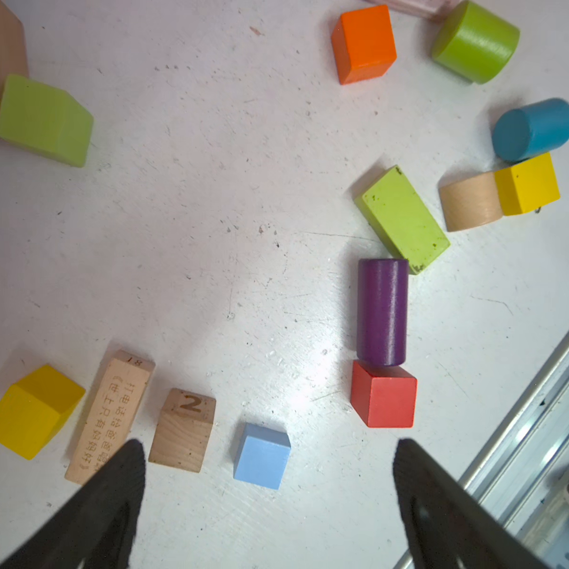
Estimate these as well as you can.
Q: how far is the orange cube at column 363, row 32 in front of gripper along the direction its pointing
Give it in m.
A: About 0.157 m, forward only.
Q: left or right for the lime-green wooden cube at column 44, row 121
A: left
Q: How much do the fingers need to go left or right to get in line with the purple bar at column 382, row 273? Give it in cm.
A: About 6.6 cm right.
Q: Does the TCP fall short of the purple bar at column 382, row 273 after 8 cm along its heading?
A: Yes.
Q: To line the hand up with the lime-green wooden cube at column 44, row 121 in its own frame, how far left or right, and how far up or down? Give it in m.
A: Move the gripper 0.111 m left and 0.082 m up.
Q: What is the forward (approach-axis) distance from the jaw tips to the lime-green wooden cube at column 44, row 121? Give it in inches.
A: The lime-green wooden cube at column 44, row 121 is 4.4 in ahead.
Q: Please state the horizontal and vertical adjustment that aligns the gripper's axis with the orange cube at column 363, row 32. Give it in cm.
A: In the gripper's frame, pointing the fingers straight at the orange cube at column 363, row 32 calls for a shift of 5.4 cm right and 12.4 cm up.
